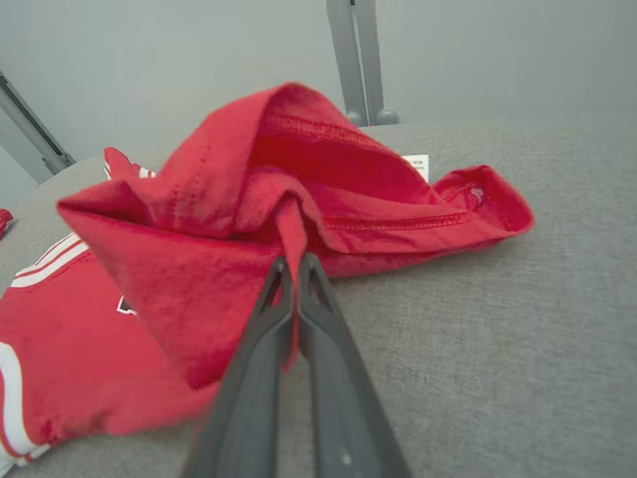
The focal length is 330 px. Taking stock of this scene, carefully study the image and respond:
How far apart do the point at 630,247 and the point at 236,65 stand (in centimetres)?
67.2

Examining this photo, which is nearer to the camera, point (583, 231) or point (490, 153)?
point (583, 231)

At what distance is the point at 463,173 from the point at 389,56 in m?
0.445

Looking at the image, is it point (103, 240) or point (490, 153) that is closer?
point (103, 240)

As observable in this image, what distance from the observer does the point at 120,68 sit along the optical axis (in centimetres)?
72.5

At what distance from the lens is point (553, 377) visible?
0.464 ft

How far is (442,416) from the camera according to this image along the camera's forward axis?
13.9 cm

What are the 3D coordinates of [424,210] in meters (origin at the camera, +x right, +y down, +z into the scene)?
(0.052, -0.014, 0.168)

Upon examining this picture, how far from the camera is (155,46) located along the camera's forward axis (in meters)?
0.661

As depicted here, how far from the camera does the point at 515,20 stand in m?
0.476

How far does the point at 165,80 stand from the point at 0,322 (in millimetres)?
666

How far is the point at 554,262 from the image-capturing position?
0.177 meters

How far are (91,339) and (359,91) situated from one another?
586 millimetres

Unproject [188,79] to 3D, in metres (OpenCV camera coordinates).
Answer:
(-0.288, -0.355, 0.698)

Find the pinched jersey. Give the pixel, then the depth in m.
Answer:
[230, 219], 0.117 m

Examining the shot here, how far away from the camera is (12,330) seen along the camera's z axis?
0.696ft

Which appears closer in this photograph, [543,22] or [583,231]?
[583,231]

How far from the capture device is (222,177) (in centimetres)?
11.2
